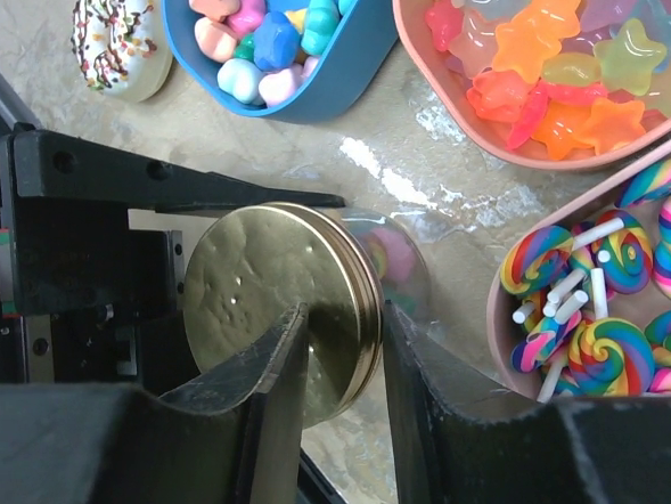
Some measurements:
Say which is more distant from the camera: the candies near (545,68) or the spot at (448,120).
I'd go with the spot at (448,120).
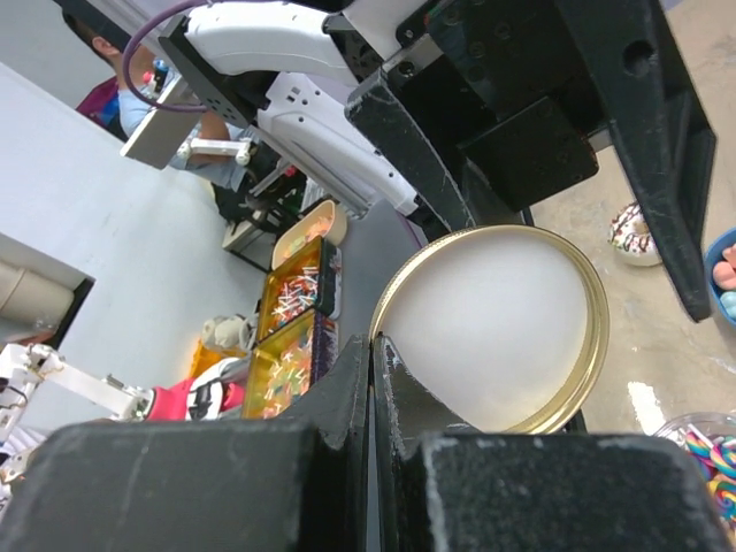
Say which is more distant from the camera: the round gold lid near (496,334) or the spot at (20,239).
I'd go with the spot at (20,239).
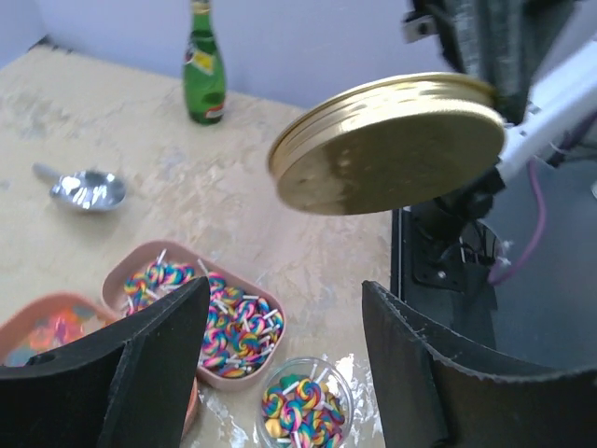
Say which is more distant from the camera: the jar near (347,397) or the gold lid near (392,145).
I'd go with the jar.
